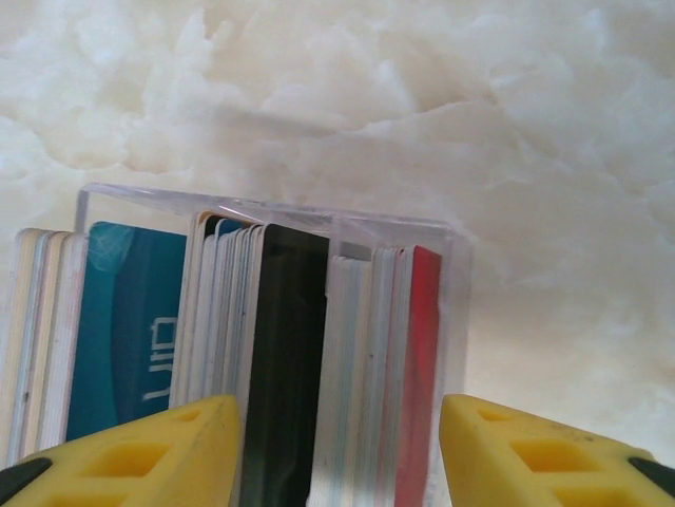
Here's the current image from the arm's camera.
Along the viewing direction, how far away is the surface at 280,68? Round it.
=> 7 in.
Please determine whether the surface at 276,188 is closer to the camera than the surface at 103,416. (yes/no)
=> No.
Identify whichever of the surface at 234,261 and the surface at 462,22 lies farther from the camera.
=> The surface at 462,22.
In terms of distance to the camera, which is greater: the surface at 592,266 or the surface at 78,387?
=> The surface at 592,266.
